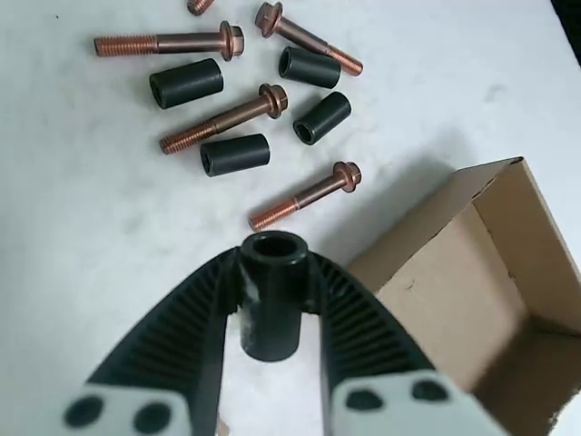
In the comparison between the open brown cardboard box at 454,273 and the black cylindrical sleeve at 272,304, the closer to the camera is the black cylindrical sleeve.
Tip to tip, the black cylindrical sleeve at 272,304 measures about 4.1 centimetres.
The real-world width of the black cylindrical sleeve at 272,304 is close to 1.9 centimetres.
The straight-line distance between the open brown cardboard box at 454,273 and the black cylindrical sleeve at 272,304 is 21.2 centimetres.
